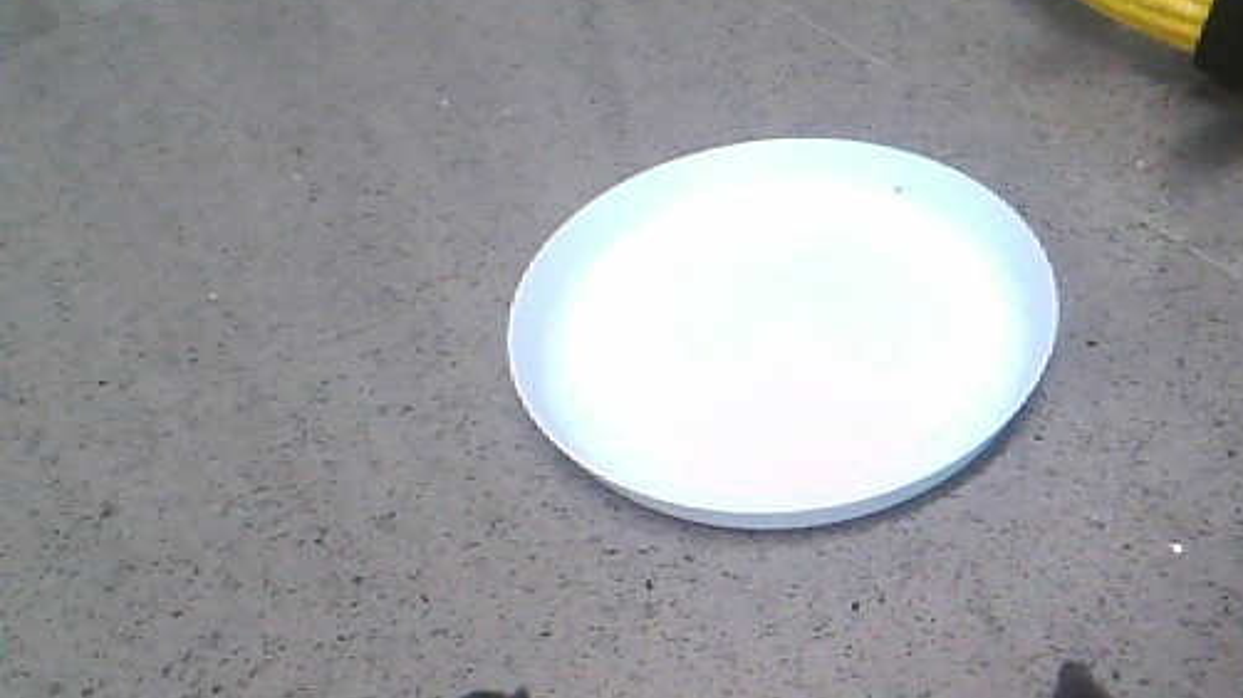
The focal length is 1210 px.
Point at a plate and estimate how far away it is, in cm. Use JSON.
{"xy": [783, 330], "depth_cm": 41.9}
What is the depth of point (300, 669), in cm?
35.1
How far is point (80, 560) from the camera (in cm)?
38.4
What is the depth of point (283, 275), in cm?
46.5
